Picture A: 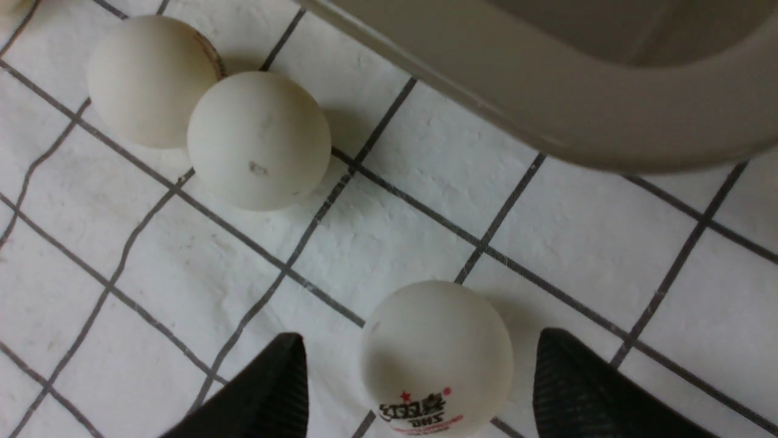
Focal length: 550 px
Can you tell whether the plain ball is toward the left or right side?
left

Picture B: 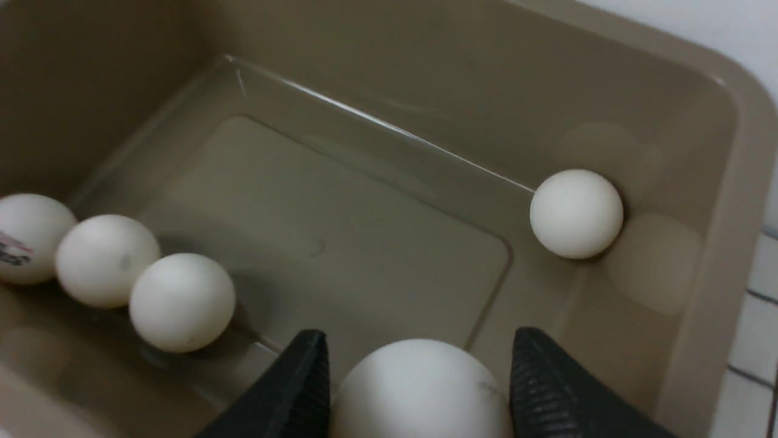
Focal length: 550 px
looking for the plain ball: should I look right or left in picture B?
left

